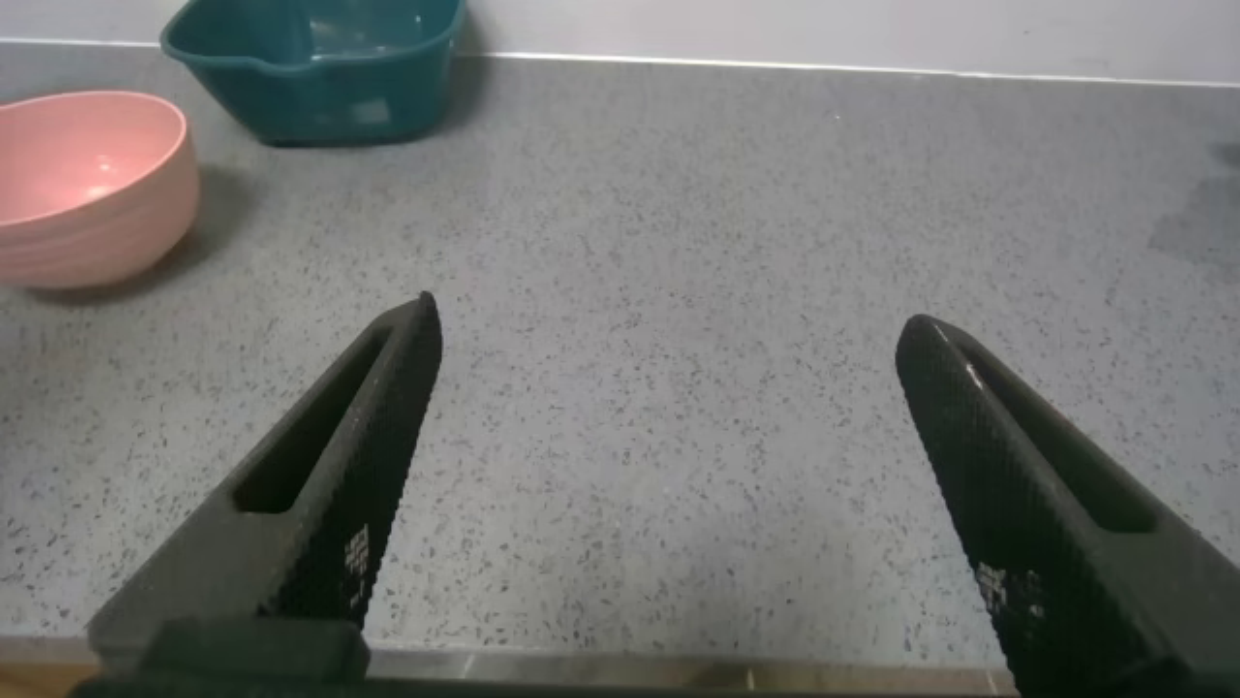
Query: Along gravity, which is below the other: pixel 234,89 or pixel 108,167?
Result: Pixel 108,167
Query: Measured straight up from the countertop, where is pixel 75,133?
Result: 6.0 centimetres
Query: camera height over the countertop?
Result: 25.4 centimetres
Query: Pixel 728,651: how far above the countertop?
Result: 0.0 centimetres
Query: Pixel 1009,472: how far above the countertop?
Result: 18.0 centimetres
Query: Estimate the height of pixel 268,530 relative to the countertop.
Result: 18.8 centimetres
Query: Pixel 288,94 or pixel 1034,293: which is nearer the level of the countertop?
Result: Pixel 1034,293
